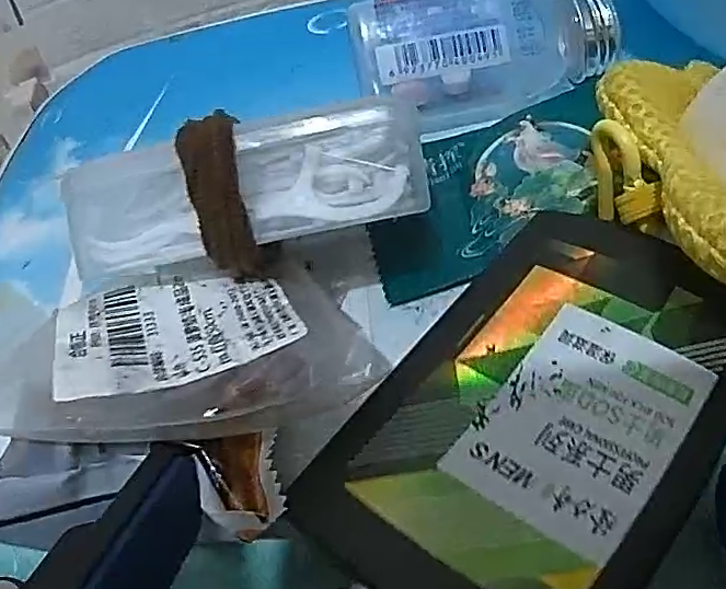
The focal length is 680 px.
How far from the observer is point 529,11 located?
181 millimetres

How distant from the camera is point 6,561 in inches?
5.34

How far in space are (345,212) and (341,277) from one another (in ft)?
0.120

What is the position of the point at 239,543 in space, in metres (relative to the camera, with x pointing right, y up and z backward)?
(-0.026, -0.050, -0.129)

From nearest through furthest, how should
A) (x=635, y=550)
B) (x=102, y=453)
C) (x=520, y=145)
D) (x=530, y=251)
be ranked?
(x=635, y=550)
(x=102, y=453)
(x=530, y=251)
(x=520, y=145)

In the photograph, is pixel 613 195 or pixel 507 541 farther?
pixel 613 195

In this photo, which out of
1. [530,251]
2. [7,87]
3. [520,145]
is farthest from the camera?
[7,87]

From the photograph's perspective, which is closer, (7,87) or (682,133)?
(682,133)

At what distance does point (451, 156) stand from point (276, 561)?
0.116 metres

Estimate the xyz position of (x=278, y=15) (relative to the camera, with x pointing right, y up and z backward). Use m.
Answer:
(-0.039, 0.120, -0.274)

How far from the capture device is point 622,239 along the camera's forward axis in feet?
0.420

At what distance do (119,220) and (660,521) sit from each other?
114mm

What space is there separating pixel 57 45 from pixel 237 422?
2.244 ft

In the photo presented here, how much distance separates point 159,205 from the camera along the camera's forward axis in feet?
0.422

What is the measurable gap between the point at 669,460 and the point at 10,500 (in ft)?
0.378

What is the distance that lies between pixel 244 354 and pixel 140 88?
181 millimetres

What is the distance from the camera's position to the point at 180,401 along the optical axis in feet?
0.380

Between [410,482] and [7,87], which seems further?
[7,87]

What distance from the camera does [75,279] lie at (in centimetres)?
19.1

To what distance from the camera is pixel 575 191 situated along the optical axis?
158 millimetres

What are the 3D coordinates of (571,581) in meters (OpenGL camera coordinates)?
(0.030, -0.044, -0.091)

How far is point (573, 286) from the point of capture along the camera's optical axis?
12.5 cm

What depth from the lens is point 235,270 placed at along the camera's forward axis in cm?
13.0
